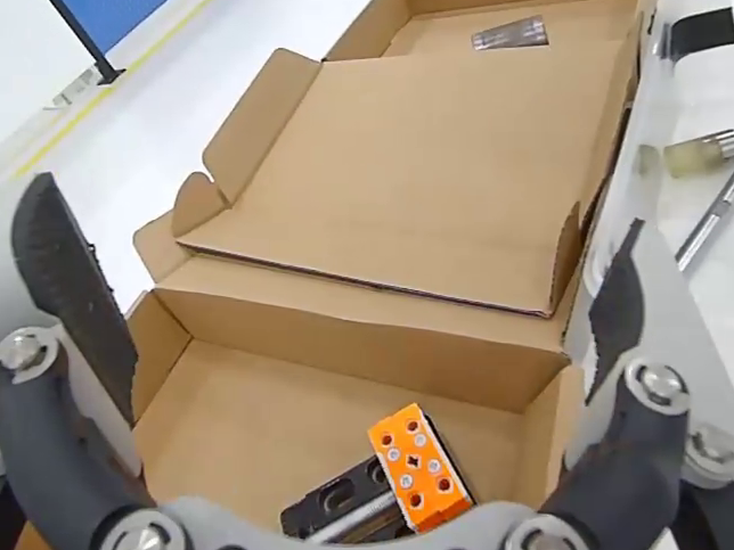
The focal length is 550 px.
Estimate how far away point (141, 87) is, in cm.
288.4
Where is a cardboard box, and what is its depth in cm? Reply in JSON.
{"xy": [429, 164], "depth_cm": 43.7}
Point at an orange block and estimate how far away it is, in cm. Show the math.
Pixel: (429, 490)
Opposite edges: (390, 482), (445, 453)
Size in the image = √((445 - 390)² + (482 - 453)²) = 62 px
Real size ≈ 3.1 cm
Depth = focal length × real size / size in the image = 550 × 3.1 / 62 = 27.5 cm
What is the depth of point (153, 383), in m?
0.431
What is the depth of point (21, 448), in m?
0.071
